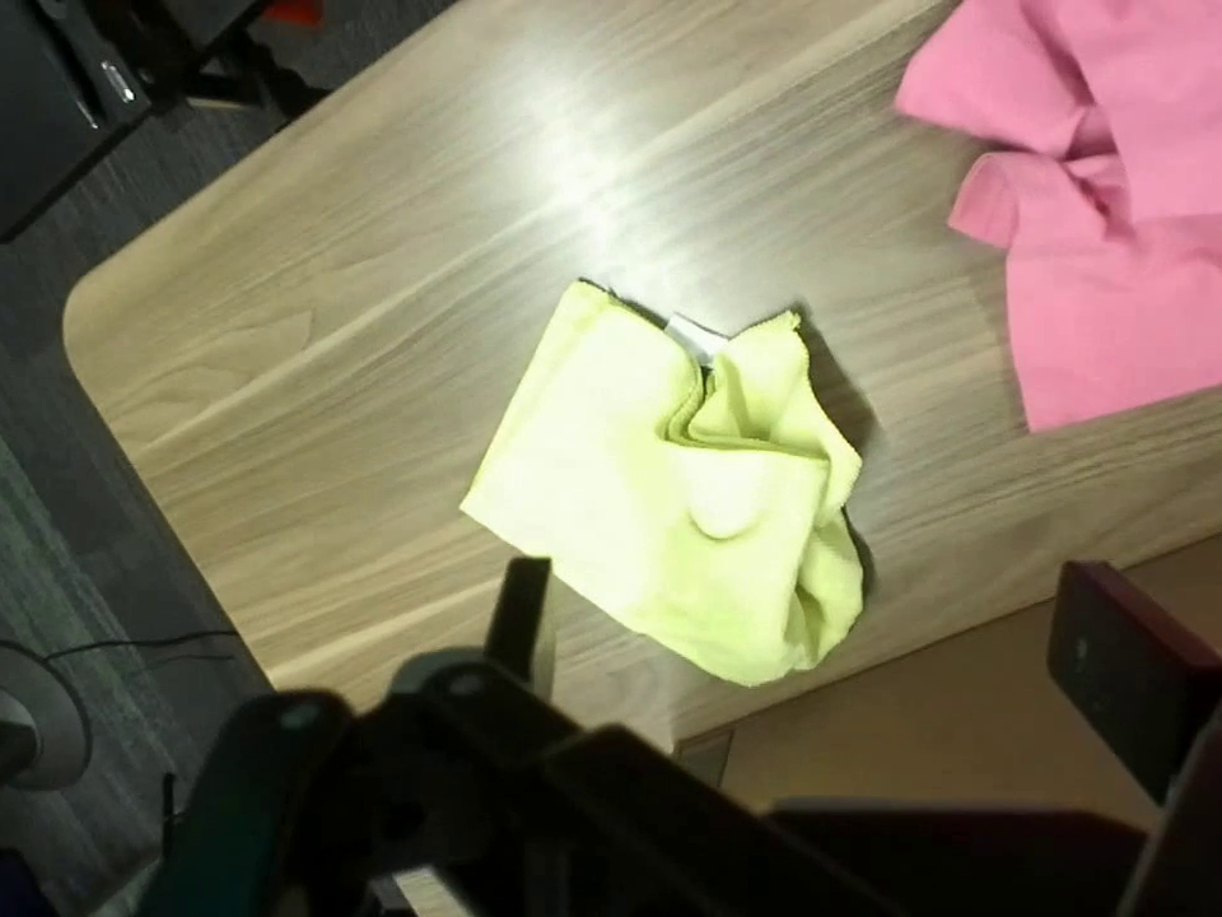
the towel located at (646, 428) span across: 19.9 cm
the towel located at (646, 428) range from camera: 50.5 cm
